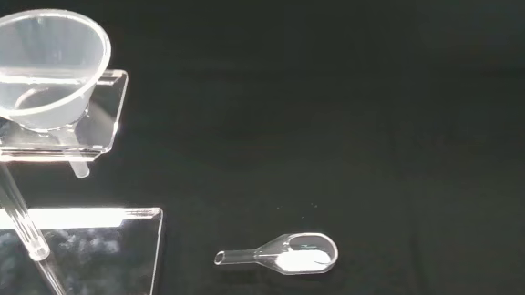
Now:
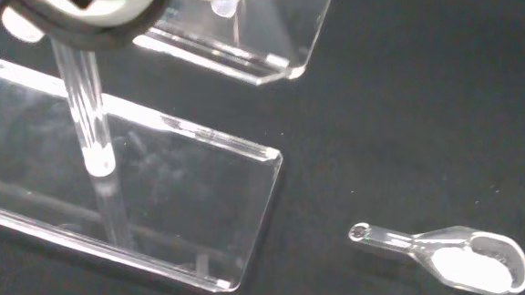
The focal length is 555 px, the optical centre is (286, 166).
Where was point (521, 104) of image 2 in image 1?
[325, 145]
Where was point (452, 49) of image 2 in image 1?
[271, 121]
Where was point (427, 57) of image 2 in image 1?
[254, 132]
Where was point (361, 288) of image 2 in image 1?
out of view
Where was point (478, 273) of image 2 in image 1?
[304, 262]
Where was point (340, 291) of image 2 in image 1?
out of view
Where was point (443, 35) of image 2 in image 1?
[264, 114]
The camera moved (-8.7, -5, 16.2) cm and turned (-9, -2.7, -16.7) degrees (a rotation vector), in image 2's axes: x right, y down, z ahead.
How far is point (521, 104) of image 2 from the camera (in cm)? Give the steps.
Same point in image 1: (325, 145)
Lens distortion: small
Without the rotation = (325, 145) rotated by (9, 2.7, 16.7) degrees = (369, 74)
Parallax in x = 369 − 521 = -152 px
Pixels from centre = 369 − 286 = 83 px
Depth = (focal length × move right − pixels from centre × move ahead) ÷ parallax = (555 × (-8.7) − 83 × 16.2) ÷ (-152) = (-4828.5 − 1344.6) ÷ (-152) = -6173.1 ÷ (-152) = 40.6 cm
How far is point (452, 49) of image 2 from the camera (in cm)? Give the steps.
Same point in image 1: (271, 121)
Lens distortion: small
Without the rotation = (271, 121) rotated by (9, 2.7, 16.7) degrees = (324, 34)
Parallax in x = 324 − 452 = -128 px
Pixels from centre = 324 − 286 = 38 px
Depth = (focal length × move right − pixels from centre × move ahead) ÷ parallax = (555 × (-8.7) − 38 × 16.2) ÷ (-128) = (-4828.5 − 615.6) ÷ (-128) = -5444.1 ÷ (-128) = 42.5 cm
